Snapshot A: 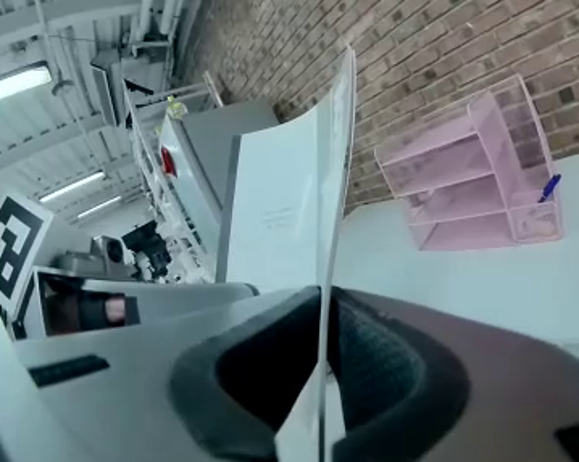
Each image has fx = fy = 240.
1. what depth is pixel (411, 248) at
23.2 inches
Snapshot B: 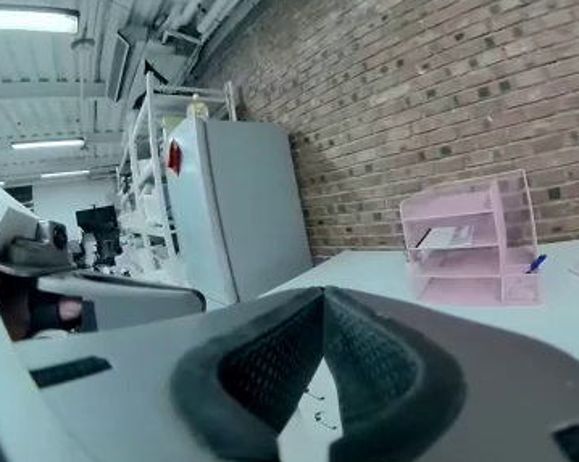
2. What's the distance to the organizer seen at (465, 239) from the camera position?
19.8 inches
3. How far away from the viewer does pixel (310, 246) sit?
57.7 inches
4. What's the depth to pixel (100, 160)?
179.3 inches
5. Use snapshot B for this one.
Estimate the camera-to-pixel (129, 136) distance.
75.9 inches
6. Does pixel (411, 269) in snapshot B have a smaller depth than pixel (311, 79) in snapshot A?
Yes
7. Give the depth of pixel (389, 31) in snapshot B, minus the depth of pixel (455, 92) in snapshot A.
7.0 inches
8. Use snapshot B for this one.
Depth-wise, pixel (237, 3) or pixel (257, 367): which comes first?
Pixel (257, 367)
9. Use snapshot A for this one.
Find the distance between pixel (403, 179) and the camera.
19.8 inches
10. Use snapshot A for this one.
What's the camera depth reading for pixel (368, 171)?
39.9 inches
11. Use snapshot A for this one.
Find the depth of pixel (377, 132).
34.0 inches
